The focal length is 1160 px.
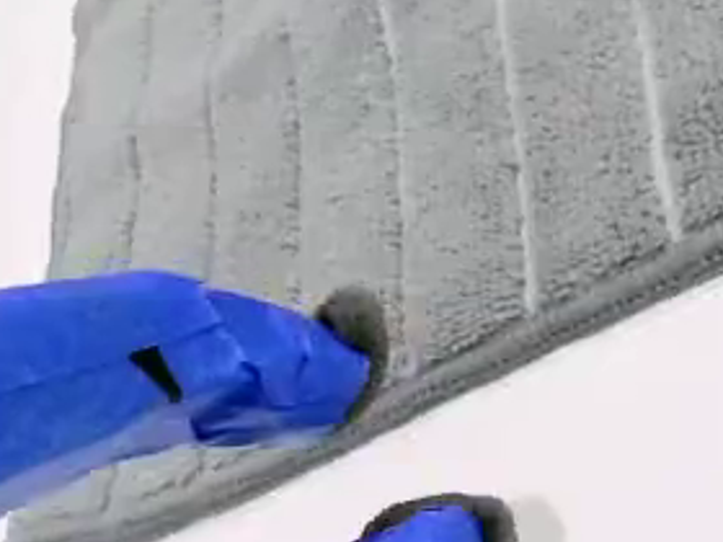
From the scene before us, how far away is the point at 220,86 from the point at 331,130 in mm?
39

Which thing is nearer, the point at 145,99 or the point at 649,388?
the point at 649,388

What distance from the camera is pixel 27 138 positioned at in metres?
0.289

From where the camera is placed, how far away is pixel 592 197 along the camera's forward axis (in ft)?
0.511

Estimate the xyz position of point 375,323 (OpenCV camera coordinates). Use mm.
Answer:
(2, 8, 179)

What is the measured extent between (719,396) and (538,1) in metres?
0.072

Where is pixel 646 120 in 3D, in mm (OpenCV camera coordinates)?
(38, -20, 154)

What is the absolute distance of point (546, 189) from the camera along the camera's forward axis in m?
0.163

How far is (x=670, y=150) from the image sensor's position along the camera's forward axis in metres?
0.149

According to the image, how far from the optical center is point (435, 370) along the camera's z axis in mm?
166

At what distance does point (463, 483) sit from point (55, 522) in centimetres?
9.2

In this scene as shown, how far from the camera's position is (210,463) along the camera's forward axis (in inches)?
7.58

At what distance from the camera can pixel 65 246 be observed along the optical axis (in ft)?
0.844

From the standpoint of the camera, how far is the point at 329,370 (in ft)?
0.541

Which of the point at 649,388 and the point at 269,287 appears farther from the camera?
the point at 269,287

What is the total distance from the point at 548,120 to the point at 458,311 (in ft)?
0.099

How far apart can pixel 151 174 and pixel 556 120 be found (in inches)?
3.98

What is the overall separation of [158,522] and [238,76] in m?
0.085

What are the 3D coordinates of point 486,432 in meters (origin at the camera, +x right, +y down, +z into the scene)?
(0.017, 0.022, 0.158)

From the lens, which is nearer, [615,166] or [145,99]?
[615,166]

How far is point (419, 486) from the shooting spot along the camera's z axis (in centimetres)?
16.3
